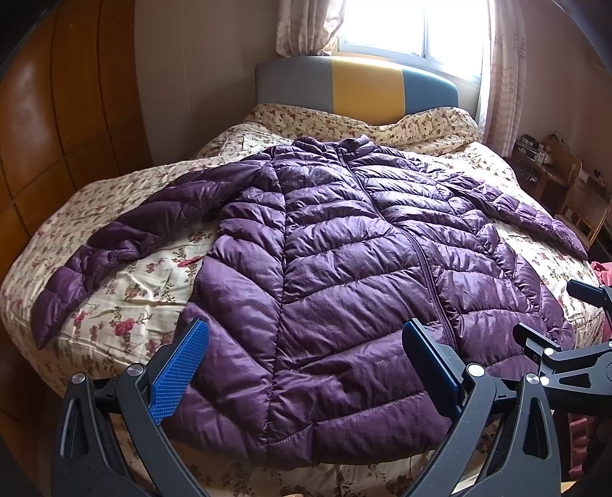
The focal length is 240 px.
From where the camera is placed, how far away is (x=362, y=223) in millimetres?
272

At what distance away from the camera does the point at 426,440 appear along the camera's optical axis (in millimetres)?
109

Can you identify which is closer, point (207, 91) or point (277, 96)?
point (277, 96)

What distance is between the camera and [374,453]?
0.365 feet

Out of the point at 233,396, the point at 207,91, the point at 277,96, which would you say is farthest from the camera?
the point at 207,91

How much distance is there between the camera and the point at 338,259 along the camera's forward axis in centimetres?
22.8

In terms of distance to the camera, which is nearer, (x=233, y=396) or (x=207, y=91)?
(x=233, y=396)

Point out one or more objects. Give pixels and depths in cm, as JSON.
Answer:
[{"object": "quilted purple puffer jacket", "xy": [344, 275], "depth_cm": 21.4}]

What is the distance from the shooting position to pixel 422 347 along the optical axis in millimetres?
90

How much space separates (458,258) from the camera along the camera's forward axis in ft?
0.810

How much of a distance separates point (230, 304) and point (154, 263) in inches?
6.98

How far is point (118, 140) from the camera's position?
45.35 inches

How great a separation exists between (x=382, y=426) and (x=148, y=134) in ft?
7.162

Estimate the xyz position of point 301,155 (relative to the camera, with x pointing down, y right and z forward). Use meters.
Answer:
(-0.206, -0.007, 0.454)

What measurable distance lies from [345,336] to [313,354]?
29 mm

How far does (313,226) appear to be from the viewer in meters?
0.269

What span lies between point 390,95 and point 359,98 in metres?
0.178

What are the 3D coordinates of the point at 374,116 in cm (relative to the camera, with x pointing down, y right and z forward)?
(-71.6, 35.8, 102.6)
